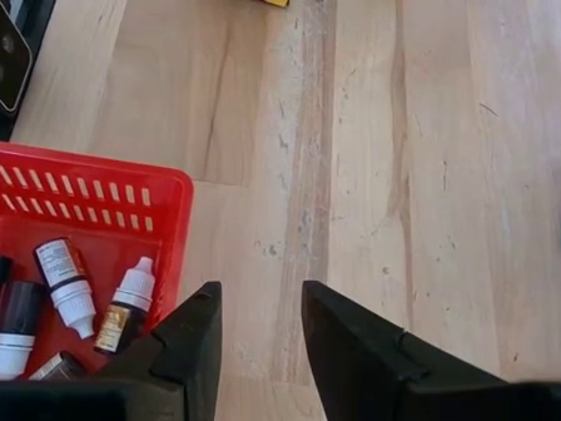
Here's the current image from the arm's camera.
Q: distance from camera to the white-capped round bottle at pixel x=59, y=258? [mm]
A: The range from the camera to the white-capped round bottle at pixel x=59, y=258 is 190 millimetres.
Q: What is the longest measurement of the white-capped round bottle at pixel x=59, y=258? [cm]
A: Taking its longest dimension, the white-capped round bottle at pixel x=59, y=258 measures about 4.8 centimetres.
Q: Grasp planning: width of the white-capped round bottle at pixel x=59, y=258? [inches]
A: The real width of the white-capped round bottle at pixel x=59, y=258 is roughly 0.7 inches.
